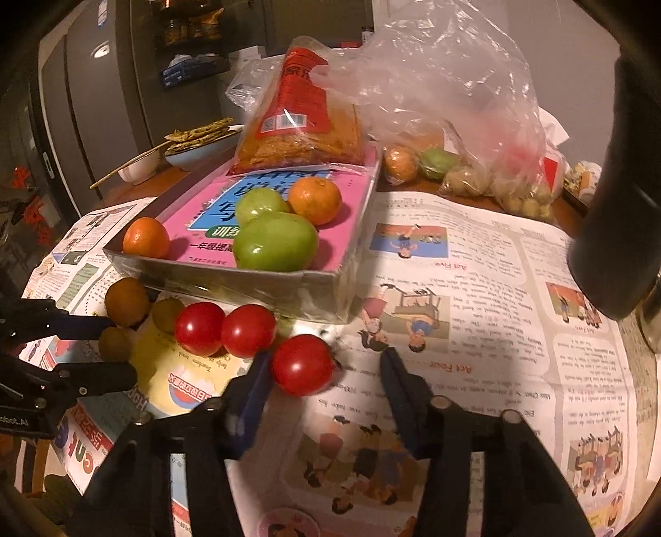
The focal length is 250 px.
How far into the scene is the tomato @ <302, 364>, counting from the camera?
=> approximately 106 millimetres
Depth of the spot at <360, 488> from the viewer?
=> approximately 85 millimetres
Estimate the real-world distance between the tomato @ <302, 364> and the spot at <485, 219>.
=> approximately 231 millimetres
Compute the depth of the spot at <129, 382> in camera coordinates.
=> approximately 110 millimetres
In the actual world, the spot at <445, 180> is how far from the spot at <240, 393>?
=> approximately 286 millimetres
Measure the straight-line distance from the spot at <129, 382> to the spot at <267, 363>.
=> approximately 95 millimetres
